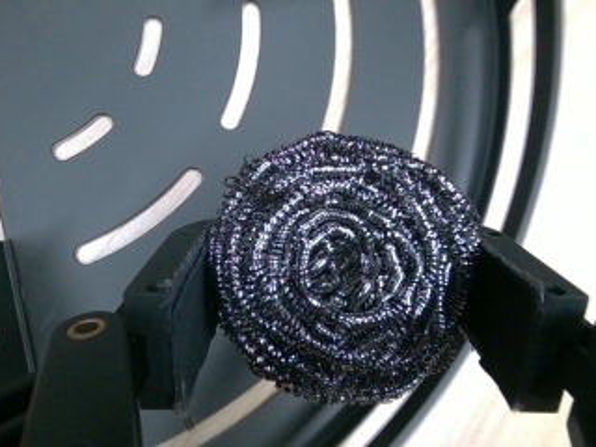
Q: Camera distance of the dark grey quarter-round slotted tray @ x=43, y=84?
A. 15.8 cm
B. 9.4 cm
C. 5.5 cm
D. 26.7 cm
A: A
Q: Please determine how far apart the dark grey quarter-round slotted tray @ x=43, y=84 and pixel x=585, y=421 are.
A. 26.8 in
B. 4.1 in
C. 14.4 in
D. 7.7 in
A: D
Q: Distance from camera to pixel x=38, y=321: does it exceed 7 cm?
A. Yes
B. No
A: A
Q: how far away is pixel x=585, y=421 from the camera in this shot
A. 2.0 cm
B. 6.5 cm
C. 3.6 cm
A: B
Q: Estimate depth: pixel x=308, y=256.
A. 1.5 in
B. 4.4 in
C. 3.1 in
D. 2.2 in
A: C
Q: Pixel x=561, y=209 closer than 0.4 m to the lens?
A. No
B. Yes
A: B
